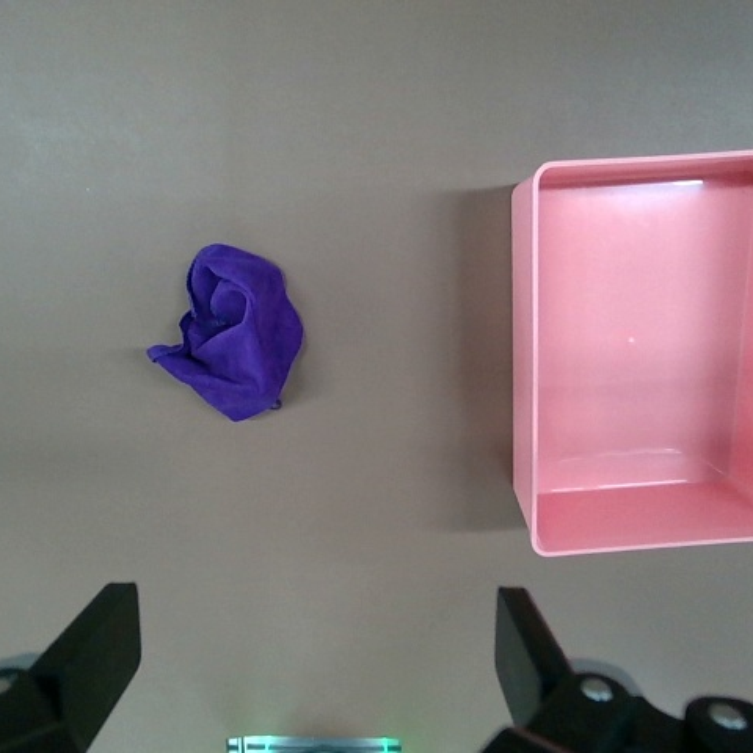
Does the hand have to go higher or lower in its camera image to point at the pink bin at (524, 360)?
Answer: Up
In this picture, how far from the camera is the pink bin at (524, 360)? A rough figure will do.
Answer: Approximately 0.51 metres
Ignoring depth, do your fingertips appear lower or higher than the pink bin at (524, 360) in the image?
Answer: Lower
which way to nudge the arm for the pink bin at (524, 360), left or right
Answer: Right
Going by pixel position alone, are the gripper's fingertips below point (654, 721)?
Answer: No
